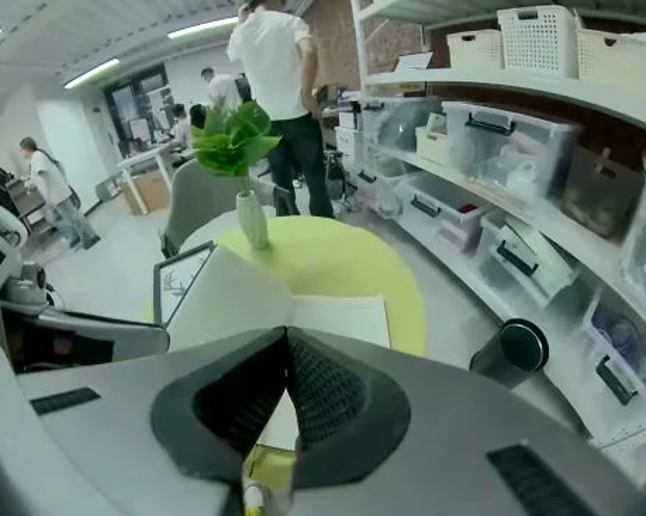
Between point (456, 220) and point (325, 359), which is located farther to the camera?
point (456, 220)

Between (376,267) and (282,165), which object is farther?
(282,165)

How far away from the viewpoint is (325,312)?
12.77 inches

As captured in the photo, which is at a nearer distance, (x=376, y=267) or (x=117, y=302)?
(x=376, y=267)

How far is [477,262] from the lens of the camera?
0.930 metres

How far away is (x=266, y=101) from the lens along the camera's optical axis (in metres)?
0.972

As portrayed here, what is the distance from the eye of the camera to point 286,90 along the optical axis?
92.3 cm

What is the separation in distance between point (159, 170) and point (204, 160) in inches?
105.92

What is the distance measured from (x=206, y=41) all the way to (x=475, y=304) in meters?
5.771

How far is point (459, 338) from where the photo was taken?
923 millimetres

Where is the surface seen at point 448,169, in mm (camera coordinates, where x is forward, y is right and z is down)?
(852, 573, -376)

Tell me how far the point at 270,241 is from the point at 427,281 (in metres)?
1.016

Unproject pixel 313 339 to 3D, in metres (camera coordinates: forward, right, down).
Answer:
(0.098, -0.004, 0.038)

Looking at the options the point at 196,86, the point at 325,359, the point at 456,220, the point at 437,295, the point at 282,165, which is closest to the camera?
the point at 325,359

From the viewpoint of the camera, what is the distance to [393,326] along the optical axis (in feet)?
1.008

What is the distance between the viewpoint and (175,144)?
2243mm

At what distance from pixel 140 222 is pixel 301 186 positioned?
212.2cm

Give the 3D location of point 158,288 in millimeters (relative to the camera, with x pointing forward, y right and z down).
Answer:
(354, -326, 73)

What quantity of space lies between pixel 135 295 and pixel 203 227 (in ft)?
3.429

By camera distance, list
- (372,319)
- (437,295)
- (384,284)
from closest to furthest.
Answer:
1. (372,319)
2. (384,284)
3. (437,295)

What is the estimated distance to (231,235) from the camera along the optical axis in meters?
0.496

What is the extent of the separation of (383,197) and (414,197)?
0.281 meters

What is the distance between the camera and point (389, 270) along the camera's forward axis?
38.8cm
